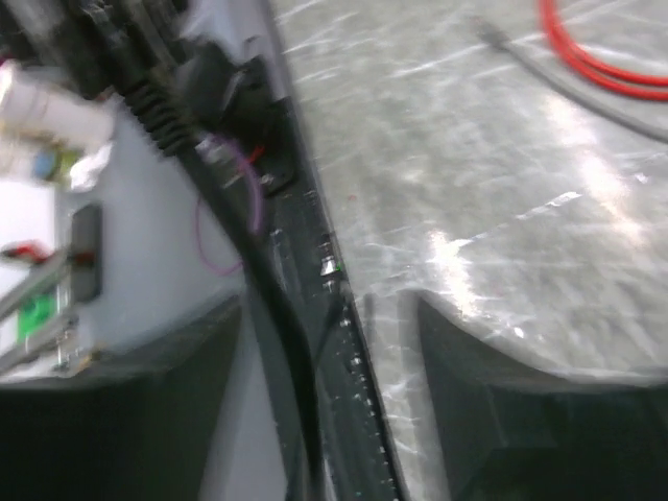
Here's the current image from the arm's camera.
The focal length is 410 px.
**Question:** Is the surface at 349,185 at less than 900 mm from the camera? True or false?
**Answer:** true

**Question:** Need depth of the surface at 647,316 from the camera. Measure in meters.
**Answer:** 0.278 m

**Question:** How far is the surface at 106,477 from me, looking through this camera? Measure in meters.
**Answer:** 0.070 m

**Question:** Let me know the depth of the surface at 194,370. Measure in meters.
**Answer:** 0.101 m

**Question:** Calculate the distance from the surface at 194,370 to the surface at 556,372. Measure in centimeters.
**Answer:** 28.7 cm

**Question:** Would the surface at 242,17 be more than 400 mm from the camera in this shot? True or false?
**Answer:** true

